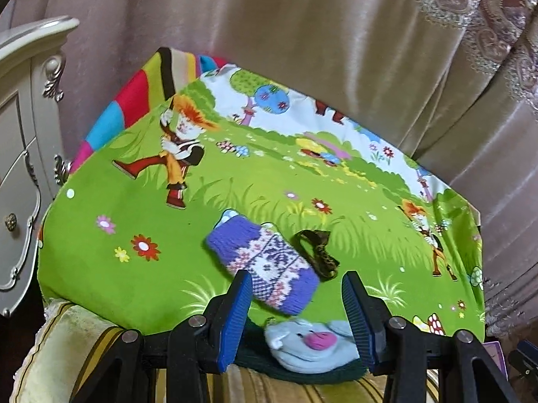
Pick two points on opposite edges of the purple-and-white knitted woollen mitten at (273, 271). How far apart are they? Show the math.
Real size ≈ 13.0 cm
Opposite edges: (224, 222), (306, 304)
Size in pixels = √((306 - 224)² + (304 - 222)²) = 116 px
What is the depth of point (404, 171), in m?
0.72
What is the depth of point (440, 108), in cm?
57.2
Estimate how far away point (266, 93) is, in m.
0.59
